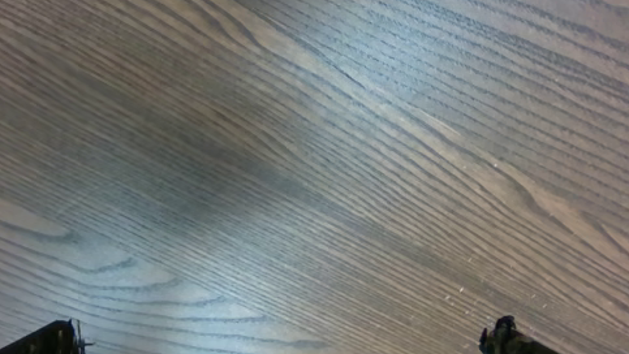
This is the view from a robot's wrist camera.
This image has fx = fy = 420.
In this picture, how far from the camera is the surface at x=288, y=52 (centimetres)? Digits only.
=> 23.4
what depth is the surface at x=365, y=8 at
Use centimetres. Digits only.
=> 23.3
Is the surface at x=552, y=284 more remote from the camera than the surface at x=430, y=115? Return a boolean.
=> true
